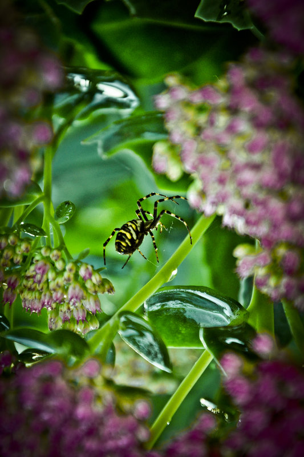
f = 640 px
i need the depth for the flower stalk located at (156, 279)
8.7 inches
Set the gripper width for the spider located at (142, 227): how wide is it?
0.8 inches
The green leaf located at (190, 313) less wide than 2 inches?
yes
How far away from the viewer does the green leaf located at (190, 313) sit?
8.6 inches
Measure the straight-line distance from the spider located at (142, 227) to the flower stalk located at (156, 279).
1.1 inches
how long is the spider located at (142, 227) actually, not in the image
1.5 inches
